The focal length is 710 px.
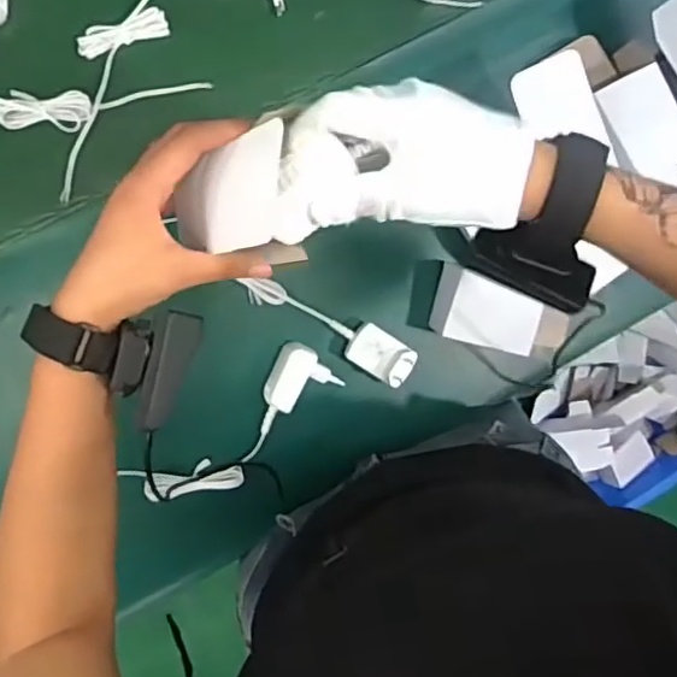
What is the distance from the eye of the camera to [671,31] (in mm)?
609

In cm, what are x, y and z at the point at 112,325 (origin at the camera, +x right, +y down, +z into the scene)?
(-12.6, -0.7, 39.1)

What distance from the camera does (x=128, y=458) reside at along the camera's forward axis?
2.087ft

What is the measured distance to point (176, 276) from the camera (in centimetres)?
39.4

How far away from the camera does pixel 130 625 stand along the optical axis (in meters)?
0.65

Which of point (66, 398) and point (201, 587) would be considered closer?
point (66, 398)

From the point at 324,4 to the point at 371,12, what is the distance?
0.04 m

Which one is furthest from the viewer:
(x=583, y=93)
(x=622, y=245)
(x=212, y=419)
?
(x=212, y=419)

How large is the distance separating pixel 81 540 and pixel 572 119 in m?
0.49

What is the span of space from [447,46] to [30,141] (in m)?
0.42

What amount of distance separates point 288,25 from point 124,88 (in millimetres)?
153

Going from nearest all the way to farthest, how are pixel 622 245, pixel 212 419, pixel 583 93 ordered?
pixel 622 245, pixel 583 93, pixel 212 419

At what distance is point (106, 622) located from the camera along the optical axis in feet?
1.36

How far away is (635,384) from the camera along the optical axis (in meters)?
1.23

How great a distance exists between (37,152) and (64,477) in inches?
17.74

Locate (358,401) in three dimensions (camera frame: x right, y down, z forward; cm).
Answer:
(1.8, 5.9, 66.1)

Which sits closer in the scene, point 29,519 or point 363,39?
point 29,519

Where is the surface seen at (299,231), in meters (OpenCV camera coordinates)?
(-0.022, -0.059, 0.386)

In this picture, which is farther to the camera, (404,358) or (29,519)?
(404,358)

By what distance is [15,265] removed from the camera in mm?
637

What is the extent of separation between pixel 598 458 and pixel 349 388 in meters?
0.71

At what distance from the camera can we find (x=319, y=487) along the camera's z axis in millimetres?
665

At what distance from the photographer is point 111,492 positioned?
41.9 cm
